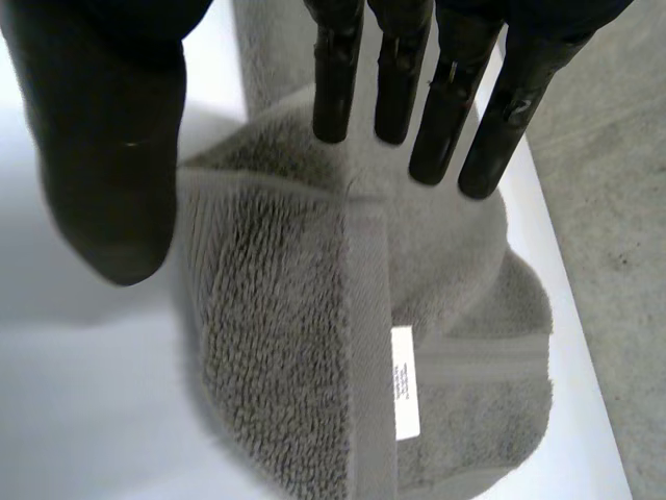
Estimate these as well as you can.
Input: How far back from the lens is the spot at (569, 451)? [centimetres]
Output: 44.7cm
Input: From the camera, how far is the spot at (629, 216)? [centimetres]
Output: 58.6cm
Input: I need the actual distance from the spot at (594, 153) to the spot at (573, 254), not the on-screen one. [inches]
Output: 6.2in
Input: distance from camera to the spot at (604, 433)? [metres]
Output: 0.556m
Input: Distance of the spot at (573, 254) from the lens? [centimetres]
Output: 63.0cm
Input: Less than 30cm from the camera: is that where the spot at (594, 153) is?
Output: no
